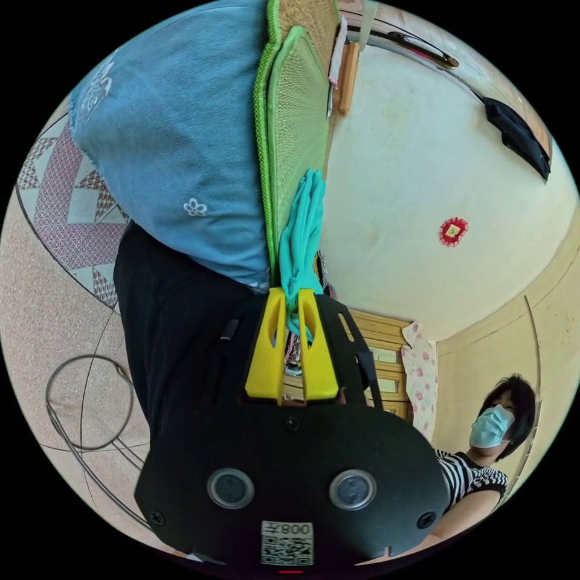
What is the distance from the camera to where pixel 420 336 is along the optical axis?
6.904ft

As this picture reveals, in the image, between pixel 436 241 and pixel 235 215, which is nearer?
pixel 235 215

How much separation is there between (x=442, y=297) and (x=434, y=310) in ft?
1.021

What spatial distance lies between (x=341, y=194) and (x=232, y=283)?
3.870 ft

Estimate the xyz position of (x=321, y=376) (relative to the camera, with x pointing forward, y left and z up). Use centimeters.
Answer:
(6.8, -1.3, -3.6)

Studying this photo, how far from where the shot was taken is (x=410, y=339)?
2042 millimetres

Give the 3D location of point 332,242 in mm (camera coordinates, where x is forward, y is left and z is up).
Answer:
(1492, -373, 475)

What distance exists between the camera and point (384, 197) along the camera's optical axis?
101.1 centimetres

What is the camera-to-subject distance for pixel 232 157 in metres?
0.107

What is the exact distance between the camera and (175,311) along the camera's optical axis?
22.2cm

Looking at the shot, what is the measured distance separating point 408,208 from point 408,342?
184.0 centimetres

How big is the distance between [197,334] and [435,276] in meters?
2.083

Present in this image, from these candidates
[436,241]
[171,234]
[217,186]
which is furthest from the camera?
[436,241]

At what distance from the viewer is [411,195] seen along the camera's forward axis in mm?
920

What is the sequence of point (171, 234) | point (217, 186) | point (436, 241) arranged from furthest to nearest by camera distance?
point (436, 241) → point (171, 234) → point (217, 186)

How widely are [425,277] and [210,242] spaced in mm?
2016

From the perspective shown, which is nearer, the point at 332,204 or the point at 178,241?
the point at 178,241

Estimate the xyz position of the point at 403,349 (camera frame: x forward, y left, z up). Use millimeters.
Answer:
(1974, -1530, -757)

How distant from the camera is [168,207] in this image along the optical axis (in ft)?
0.495

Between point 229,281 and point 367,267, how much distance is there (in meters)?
1.635

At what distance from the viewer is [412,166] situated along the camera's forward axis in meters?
0.752

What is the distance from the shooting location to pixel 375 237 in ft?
4.307

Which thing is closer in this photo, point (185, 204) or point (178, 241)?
point (185, 204)
